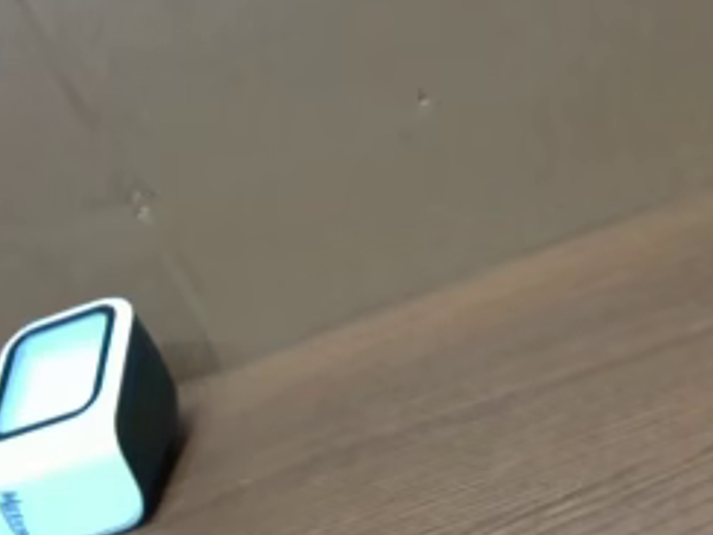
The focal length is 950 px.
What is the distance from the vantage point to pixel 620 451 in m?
0.406

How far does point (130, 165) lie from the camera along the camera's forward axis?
0.625 m

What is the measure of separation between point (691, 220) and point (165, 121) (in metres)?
0.334

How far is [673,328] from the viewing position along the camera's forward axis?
47.8 cm

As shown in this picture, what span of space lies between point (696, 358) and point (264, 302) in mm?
309

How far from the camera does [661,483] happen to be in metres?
0.375

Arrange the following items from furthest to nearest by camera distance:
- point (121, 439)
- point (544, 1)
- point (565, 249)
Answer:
point (565, 249), point (544, 1), point (121, 439)

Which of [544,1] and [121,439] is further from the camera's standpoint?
[544,1]

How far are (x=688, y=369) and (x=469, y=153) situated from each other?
0.229 metres

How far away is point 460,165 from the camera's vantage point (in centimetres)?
61.6

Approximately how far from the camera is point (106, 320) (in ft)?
1.859

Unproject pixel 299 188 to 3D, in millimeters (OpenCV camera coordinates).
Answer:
(-34, -49, 626)

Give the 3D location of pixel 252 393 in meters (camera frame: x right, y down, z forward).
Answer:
(-0.064, 0.081, 0.615)

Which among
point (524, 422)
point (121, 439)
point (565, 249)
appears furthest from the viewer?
point (565, 249)

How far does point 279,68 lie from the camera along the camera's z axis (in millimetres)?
598

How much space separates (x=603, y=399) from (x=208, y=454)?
0.789 ft

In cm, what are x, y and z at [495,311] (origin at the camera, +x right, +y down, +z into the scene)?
(8.7, 2.7, 58.0)

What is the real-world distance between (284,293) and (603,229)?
0.716ft

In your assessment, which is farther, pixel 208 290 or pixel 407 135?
pixel 208 290

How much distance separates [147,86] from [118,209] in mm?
82

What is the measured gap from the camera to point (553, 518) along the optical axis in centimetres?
38.5

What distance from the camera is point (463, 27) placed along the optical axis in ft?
1.919

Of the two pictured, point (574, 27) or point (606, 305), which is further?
point (574, 27)
